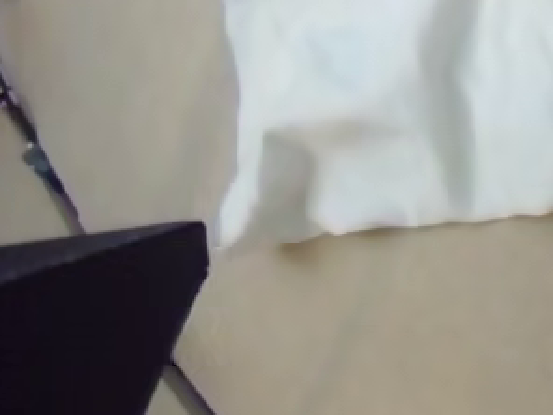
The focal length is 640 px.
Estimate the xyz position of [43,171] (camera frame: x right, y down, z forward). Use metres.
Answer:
(-0.172, -0.020, 0.451)

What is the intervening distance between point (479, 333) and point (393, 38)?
11.2 cm

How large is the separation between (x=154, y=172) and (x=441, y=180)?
0.178 m

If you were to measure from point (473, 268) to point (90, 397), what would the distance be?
0.545 ft

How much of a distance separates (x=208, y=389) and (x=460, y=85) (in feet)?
0.672

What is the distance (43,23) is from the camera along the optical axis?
452 mm

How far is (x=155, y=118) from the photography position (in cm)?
34.7

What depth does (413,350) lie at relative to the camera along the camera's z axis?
23.9 cm

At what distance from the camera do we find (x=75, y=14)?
1.360ft

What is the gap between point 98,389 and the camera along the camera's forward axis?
0.083m

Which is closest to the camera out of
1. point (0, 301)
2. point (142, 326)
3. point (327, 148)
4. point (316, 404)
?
point (0, 301)

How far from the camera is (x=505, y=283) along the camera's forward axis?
0.210m

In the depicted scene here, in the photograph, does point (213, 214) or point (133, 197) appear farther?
point (133, 197)

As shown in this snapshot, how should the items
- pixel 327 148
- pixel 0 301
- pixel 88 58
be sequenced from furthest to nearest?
pixel 88 58
pixel 327 148
pixel 0 301

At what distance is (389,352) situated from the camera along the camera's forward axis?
0.246 metres

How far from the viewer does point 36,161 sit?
452 millimetres

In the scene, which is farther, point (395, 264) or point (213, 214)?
point (213, 214)

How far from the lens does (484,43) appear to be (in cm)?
20.9

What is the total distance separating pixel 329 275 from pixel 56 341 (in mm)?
197

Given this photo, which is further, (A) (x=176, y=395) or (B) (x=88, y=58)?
(B) (x=88, y=58)

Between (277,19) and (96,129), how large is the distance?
168 mm

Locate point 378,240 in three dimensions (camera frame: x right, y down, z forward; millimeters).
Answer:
(39, 13, 247)

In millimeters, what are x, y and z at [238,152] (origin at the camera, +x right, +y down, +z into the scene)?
(-18, -25, 293)
